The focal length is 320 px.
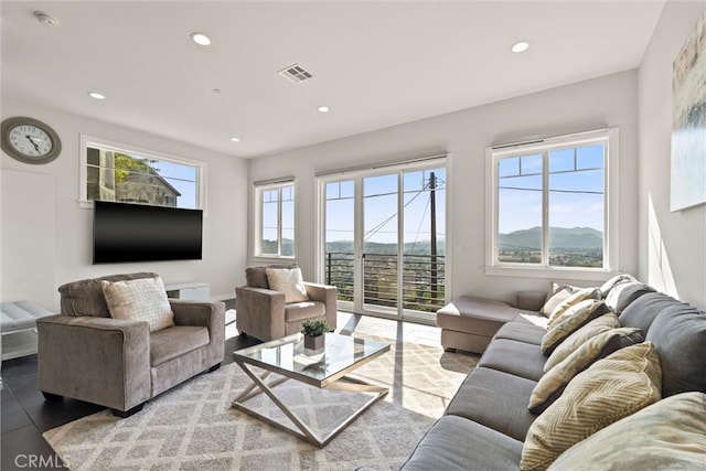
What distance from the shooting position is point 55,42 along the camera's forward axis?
99.9 inches

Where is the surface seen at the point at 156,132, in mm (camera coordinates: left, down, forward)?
(2920, -1521, 4711)

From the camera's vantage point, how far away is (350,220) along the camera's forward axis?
496cm

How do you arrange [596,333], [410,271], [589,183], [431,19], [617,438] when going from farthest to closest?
[410,271] → [589,183] → [431,19] → [596,333] → [617,438]

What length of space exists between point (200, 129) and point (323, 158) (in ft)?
6.05

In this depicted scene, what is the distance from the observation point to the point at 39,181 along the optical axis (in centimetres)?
372

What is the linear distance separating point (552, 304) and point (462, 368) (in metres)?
1.01

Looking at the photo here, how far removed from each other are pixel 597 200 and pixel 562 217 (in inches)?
13.5

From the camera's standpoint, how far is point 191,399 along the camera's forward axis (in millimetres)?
2221

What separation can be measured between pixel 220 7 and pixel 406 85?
1.83 meters

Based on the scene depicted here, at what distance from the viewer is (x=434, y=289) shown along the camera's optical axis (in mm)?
4184

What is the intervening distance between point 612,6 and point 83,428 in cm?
436

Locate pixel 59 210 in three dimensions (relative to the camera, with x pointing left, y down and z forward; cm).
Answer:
(362, -31, 391)

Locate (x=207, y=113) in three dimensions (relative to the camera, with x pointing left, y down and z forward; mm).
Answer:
(1810, -1528, 3963)

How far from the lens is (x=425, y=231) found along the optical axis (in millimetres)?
4273

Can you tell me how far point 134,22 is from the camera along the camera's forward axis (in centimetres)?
233

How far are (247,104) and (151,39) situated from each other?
1266 mm

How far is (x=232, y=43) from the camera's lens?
2562 mm

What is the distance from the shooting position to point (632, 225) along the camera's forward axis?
297 centimetres

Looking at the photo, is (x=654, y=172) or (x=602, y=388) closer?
(x=602, y=388)

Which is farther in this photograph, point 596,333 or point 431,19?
point 431,19

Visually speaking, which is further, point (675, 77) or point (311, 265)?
point (311, 265)

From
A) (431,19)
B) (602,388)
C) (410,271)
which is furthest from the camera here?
(410,271)
